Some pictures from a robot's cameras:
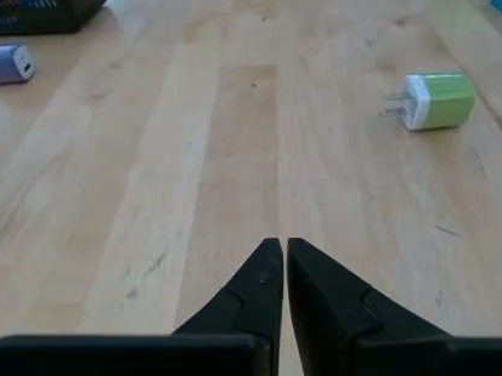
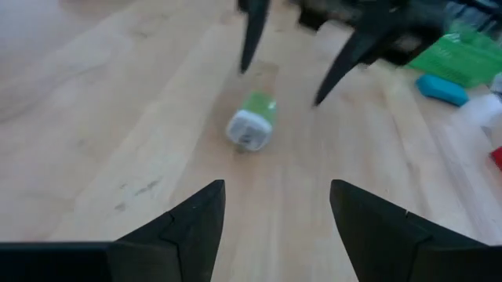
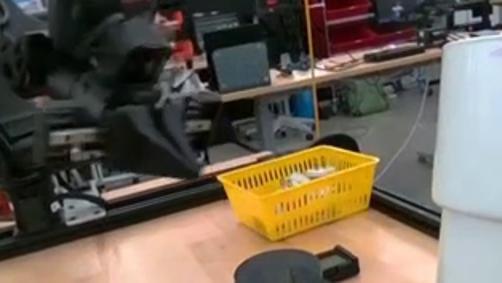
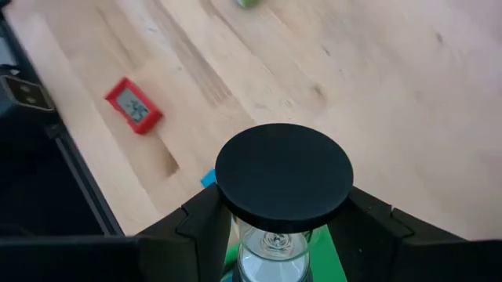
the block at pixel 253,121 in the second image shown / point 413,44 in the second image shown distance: 14cm
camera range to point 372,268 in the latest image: 7cm
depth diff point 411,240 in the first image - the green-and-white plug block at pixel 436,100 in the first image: -3cm
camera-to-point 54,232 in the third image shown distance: 63cm
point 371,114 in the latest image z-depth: 26cm
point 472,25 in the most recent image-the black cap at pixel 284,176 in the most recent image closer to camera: The black cap at pixel 284,176 in the most recent image
